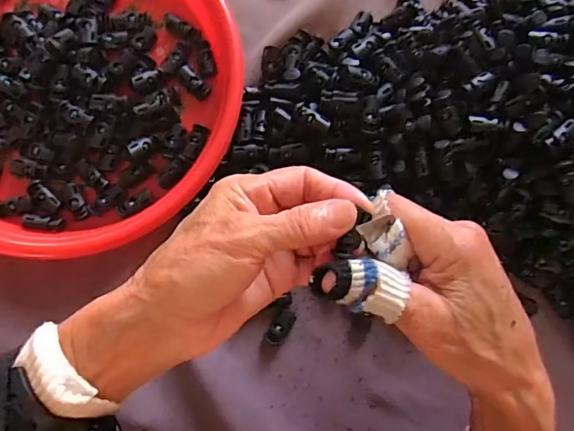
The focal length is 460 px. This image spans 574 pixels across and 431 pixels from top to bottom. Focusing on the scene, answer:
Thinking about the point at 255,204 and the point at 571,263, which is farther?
the point at 571,263

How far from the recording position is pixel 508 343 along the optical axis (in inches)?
8.48

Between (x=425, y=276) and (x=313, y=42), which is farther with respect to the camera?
(x=313, y=42)

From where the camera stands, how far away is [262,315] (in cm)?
34.5

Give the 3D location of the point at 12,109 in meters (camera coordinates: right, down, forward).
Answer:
(-0.204, -0.079, 0.333)

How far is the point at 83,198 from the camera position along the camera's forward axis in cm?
33.3

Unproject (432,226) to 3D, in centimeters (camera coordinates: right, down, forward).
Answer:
(6.9, 0.5, 22.2)

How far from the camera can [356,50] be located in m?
0.331

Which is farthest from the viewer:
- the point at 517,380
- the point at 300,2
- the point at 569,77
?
the point at 300,2

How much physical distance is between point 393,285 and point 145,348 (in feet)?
0.393

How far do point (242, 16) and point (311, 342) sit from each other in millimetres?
257

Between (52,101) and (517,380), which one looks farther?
(52,101)

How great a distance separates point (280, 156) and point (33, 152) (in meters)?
0.181

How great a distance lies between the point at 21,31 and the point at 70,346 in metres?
0.247

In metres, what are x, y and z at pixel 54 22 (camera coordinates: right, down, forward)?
(-0.175, -0.145, 0.336)

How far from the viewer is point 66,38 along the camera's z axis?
32.5 cm

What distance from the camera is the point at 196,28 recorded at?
35.1cm

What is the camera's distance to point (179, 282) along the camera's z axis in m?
0.201

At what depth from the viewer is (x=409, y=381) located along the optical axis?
0.347 m

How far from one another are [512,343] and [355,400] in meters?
0.154

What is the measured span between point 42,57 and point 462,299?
0.313 metres

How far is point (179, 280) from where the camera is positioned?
0.660ft

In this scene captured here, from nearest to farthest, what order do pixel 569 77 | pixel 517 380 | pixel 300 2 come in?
pixel 517 380
pixel 569 77
pixel 300 2
